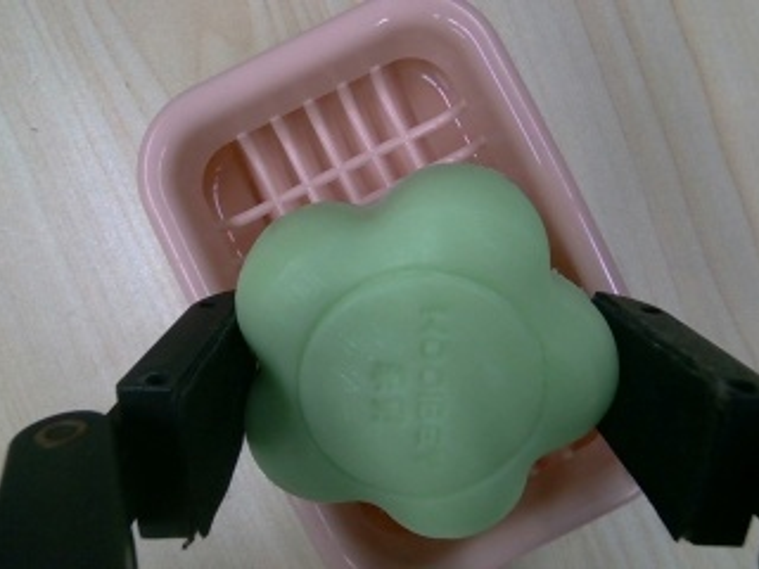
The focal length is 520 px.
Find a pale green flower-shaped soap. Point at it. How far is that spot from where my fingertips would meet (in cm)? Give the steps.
Where the fingertips would meet: at (409, 314), depth ~ 11.2 cm
Pale green flower-shaped soap: at (435, 349), depth ~ 7.0 cm
Ahead = object depth - fingertip depth = 7.0 - 11.2 = -4.2 cm
Right of the fingertips ~ 0.0 cm
Down from the fingertips ~ 0.2 cm
Total distance = sqrt(ahead**2 + right**2 + down**2) = sqrt((-4.2)**2 + 0.0**2 + 0.2**2) = 4.2 cm
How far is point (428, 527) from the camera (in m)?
0.076
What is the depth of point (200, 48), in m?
0.140
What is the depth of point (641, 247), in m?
0.141
